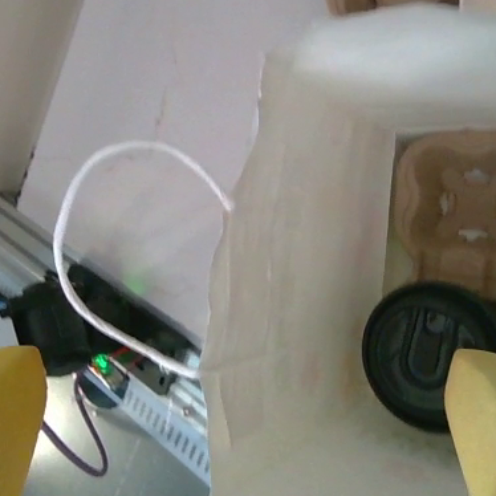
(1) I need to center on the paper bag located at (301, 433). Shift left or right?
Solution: right
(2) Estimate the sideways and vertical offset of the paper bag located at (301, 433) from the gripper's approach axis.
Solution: right by 0.035 meters, down by 0.197 meters
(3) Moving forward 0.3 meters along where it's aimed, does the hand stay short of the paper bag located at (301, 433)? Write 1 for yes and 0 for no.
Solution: 0
